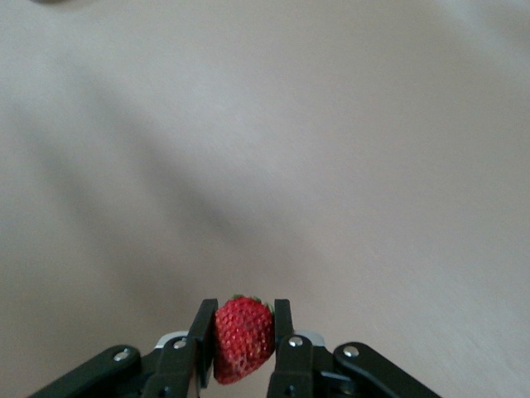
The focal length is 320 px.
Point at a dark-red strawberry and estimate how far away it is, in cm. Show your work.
Location: (243, 336)
Edges: (244, 296), (244, 376)
Size in the image = 376 - 296 = 80 px
Physical size: about 3.3 cm
Distance from the camera = focal length * physical size / size in the image = 320 * 3.3 / 80 = 13.2 cm
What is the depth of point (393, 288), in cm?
28.1
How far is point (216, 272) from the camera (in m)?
0.320
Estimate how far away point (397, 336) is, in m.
0.273
